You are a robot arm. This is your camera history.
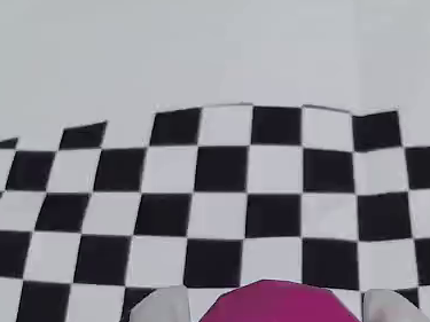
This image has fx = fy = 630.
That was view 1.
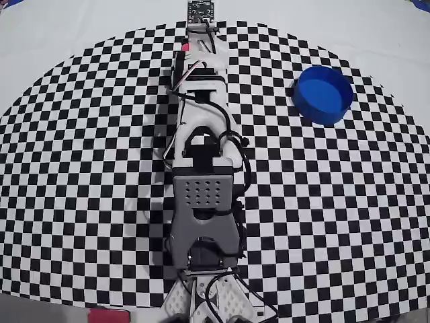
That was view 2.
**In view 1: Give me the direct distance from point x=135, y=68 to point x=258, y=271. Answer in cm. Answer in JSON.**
{"estimate_cm": 11.6}

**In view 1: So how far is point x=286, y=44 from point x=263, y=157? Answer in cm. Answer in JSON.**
{"estimate_cm": 6.6}

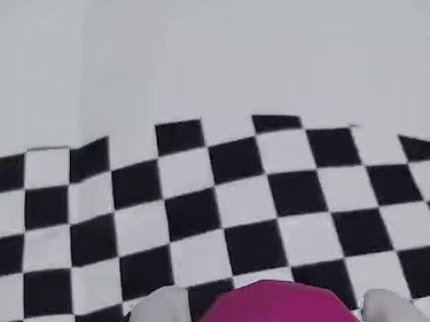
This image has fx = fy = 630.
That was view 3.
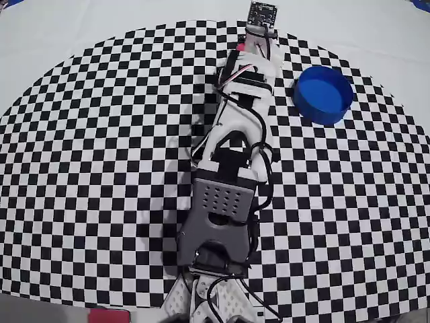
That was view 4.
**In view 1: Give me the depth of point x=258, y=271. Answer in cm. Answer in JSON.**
{"estimate_cm": 21.0}

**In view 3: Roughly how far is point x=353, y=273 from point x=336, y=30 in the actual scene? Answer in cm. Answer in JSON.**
{"estimate_cm": 13.7}

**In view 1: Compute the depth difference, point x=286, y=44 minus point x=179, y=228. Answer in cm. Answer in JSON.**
{"estimate_cm": 5.4}

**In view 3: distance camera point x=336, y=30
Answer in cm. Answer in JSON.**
{"estimate_cm": 30.3}

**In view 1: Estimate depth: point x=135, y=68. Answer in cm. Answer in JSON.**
{"estimate_cm": 27.8}

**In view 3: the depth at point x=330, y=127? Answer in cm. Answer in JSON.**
{"estimate_cm": 25.7}

